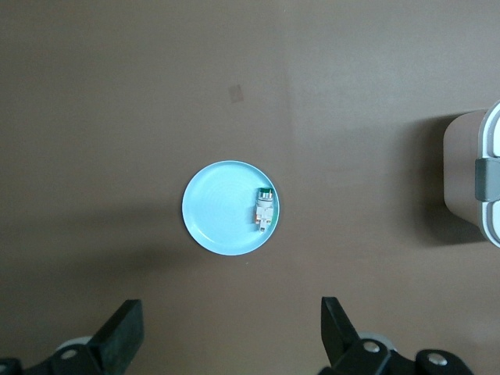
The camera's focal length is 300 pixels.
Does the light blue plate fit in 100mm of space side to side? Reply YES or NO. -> NO
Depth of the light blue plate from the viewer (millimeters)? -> Roughly 587mm.
